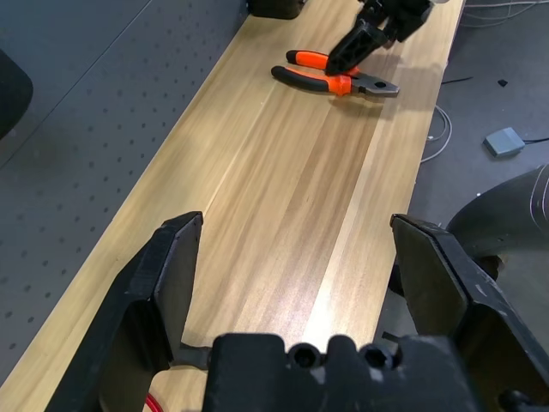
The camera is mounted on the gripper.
Operator: What's the camera's distance to the spot at pixel (295, 236)? (Unit: metres) Round it. Number only.
Robot: 0.32
Operator: How far does the camera sit from the spot at pixel (449, 204)? (Unit: metres) Round it. Number only.
Robot: 0.93
Operator: Tell which is farther away: the spot at pixel (232, 54) or the spot at pixel (444, 249).
Robot: spot at pixel (232, 54)
Operator: Does the spot at pixel (217, 148) sit beyond the 0.5 m mark from the camera?
Robot: no
Operator: Report the point-to-point distance between the spot at pixel (449, 204) and the spot at pixel (217, 148). (Unit: metres) Round it. Number only.
Robot: 0.77
Operator: I need to know which of the spot at pixel (527, 23) and the spot at pixel (317, 64) is farther from the camera.
Robot: spot at pixel (527, 23)
Operator: How much distance lies between the spot at pixel (444, 249) and the spot at pixel (317, 64), point to point? (Unit: metres) Round it. Number only.
Robot: 0.38
